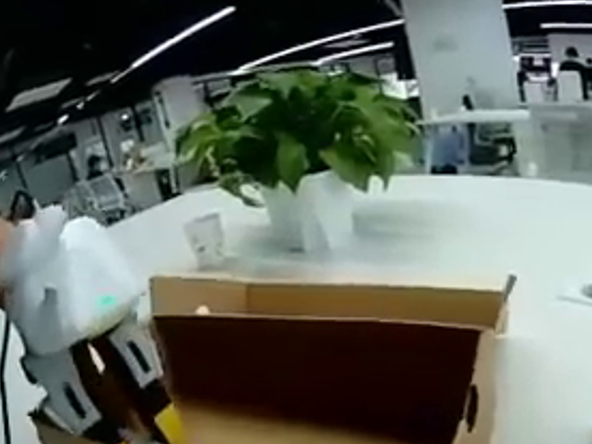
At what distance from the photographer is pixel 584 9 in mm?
4697

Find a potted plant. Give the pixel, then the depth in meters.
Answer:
(299,142), 0.658 meters

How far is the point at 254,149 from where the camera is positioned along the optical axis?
699 millimetres

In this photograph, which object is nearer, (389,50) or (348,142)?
(348,142)

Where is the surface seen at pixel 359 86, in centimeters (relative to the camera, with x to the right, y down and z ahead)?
(9.9, -22.4, 71.2)

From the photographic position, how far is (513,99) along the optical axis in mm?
4977

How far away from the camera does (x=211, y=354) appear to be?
1.250ft

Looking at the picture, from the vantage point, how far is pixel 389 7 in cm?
552.0

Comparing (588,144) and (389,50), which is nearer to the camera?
(588,144)

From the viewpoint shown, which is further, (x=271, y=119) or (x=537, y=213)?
(x=537, y=213)

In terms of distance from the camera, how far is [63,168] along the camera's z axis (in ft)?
18.488

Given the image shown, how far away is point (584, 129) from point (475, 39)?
4.102 m

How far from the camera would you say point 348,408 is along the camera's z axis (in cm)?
32.2

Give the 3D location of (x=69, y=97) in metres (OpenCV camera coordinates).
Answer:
(-3.014, -1.892, 5.560)

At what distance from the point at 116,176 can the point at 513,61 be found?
16.570 feet

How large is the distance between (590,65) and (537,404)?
6.158 meters

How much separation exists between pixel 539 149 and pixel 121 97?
5.613 meters

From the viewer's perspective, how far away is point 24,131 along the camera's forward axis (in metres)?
5.341
